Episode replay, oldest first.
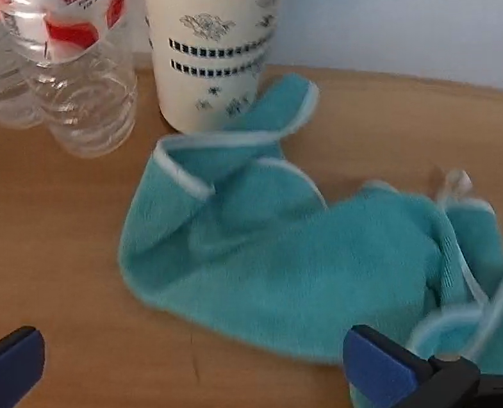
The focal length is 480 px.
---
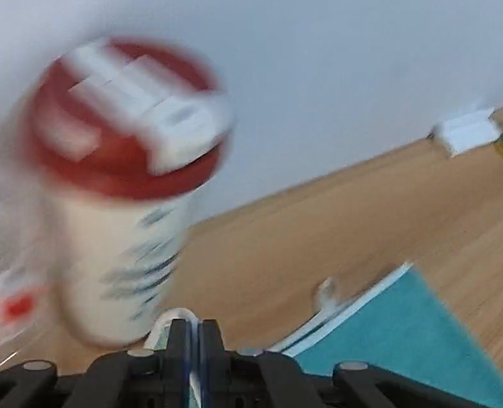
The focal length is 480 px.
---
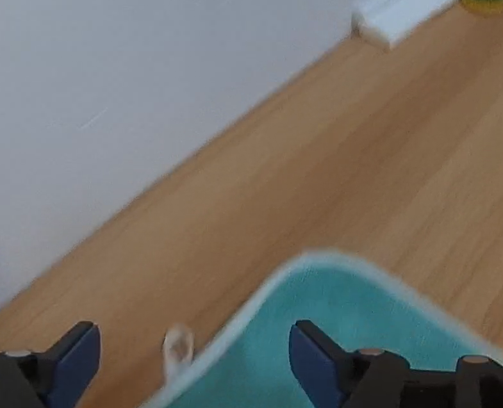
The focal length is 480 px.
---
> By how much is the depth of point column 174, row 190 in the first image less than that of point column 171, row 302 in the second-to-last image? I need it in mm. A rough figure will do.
85 mm
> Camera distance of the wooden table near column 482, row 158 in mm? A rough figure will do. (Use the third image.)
approximately 261 mm
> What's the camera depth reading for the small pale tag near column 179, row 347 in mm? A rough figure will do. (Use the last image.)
approximately 231 mm
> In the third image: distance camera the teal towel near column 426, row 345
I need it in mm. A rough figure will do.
approximately 202 mm
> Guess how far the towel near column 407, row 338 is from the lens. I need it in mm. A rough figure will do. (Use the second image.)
approximately 352 mm
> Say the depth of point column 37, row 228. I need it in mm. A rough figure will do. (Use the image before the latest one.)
approximately 194 mm
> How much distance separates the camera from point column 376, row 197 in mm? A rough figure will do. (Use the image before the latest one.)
approximately 459 mm
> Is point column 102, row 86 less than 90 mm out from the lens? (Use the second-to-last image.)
no
